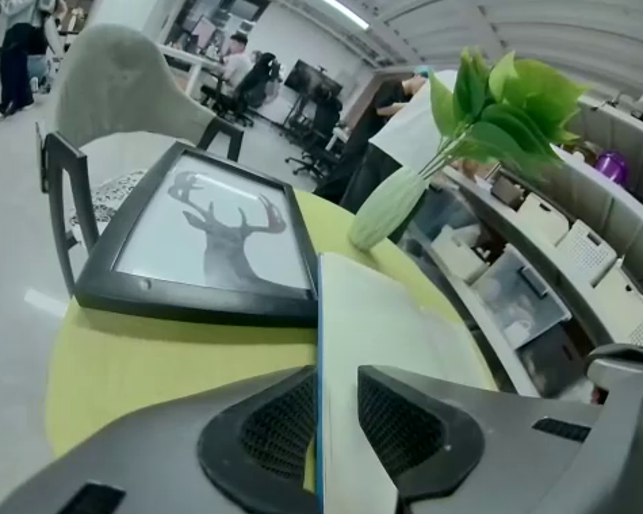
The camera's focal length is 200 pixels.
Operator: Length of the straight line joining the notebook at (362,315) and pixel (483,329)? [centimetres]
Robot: 94.8 cm
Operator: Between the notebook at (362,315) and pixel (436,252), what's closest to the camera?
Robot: the notebook at (362,315)
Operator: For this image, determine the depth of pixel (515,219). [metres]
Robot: 0.733 m
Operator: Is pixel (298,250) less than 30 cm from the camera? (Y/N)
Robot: Y
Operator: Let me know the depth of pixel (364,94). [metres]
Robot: 4.114 m
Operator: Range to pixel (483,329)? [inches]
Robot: 28.8 in
